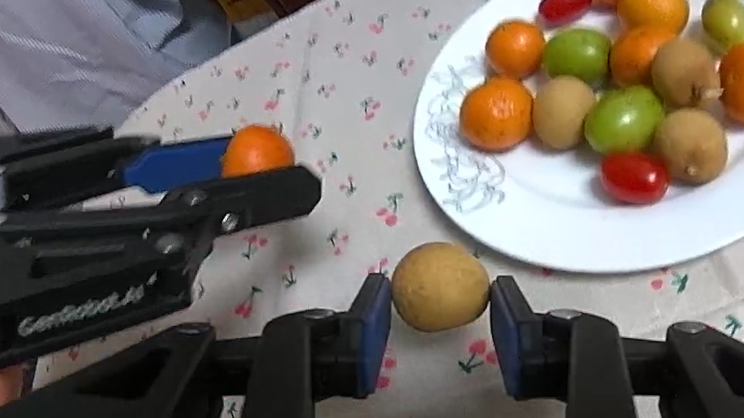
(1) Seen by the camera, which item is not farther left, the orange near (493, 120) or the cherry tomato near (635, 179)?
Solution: the cherry tomato
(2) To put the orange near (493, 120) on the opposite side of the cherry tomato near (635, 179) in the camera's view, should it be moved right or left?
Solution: right
